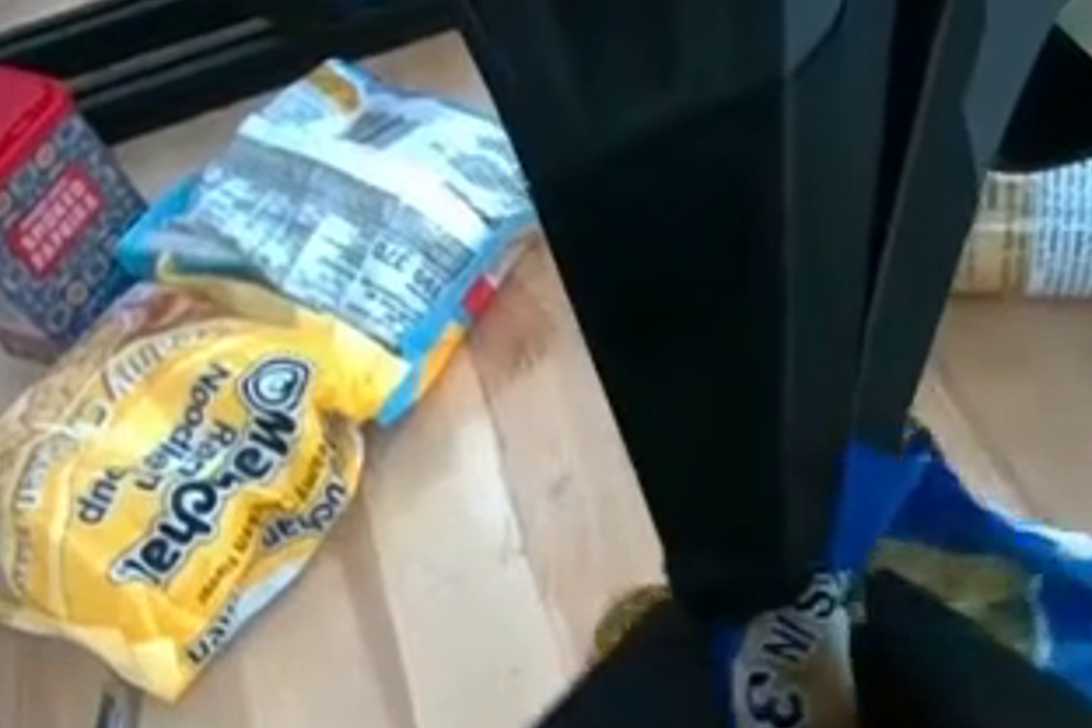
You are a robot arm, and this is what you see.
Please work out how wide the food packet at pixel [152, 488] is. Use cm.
11.7
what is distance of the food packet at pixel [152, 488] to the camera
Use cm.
32.3
